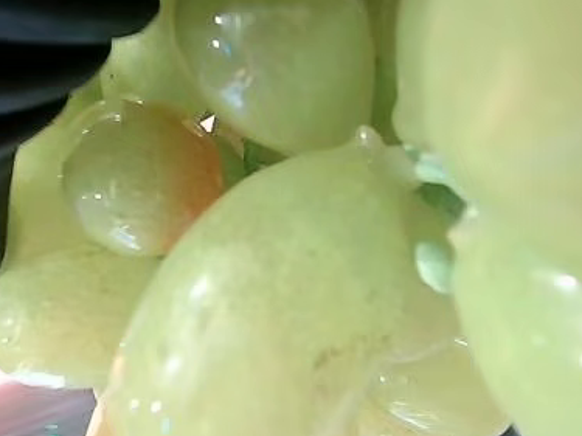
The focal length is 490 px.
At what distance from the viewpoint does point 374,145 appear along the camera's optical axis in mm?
64

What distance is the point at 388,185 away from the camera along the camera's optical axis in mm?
61

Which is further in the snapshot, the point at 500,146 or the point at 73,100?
the point at 73,100

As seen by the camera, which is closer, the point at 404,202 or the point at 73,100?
the point at 404,202

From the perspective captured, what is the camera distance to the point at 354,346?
60 millimetres

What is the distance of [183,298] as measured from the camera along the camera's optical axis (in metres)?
0.06

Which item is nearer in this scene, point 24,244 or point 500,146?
point 500,146

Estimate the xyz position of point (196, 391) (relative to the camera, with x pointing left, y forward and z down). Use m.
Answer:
(0.011, 0.057, 0.020)

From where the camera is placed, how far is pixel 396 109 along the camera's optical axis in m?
0.07

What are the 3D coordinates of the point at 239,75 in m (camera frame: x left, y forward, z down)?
(0.007, 0.065, -0.019)

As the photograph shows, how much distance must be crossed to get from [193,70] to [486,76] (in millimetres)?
38

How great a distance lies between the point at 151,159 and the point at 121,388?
0.110 ft

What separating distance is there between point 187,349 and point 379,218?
2.8 cm

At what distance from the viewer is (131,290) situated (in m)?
0.08

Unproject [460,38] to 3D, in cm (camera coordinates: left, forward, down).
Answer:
(-1.8, 5.4, -1.9)

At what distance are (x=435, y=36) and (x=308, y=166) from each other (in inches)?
0.83

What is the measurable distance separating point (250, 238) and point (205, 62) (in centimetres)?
2.5

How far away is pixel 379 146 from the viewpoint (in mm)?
64

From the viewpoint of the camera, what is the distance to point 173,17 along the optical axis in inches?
2.65

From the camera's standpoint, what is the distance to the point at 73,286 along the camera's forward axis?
0.08 meters

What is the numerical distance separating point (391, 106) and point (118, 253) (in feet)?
0.16
